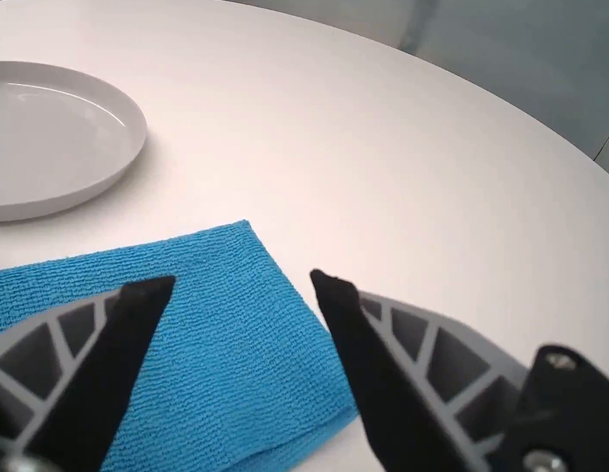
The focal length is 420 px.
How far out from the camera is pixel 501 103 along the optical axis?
2.357ft

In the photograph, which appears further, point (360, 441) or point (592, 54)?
point (592, 54)

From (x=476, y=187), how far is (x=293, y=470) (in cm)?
33.6

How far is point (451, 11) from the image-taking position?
2.706 ft

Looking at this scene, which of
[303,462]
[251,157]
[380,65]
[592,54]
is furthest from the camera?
[592,54]

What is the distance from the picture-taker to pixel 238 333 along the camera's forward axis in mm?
201

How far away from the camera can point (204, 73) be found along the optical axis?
1.414 ft

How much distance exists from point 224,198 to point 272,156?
0.08 metres

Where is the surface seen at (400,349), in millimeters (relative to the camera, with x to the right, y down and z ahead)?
(19, 23, 87)

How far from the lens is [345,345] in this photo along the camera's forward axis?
10.8cm

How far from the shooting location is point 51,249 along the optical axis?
0.20 metres

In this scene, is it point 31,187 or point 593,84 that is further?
point 593,84

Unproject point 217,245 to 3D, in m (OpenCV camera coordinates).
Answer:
(-0.047, 0.006, 0.233)

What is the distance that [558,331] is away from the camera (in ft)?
0.95

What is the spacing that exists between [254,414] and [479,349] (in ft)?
0.37

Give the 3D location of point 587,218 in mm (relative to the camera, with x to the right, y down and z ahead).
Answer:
(307, -14, 454)

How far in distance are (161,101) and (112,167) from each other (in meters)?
0.12

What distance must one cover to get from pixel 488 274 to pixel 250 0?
0.94m

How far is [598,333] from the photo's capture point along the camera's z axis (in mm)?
304

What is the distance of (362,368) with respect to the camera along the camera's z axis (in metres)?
0.10

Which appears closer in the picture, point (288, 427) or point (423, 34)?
point (288, 427)

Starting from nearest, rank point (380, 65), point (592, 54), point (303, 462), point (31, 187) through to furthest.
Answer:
point (303, 462), point (31, 187), point (380, 65), point (592, 54)

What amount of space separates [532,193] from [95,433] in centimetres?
47.8
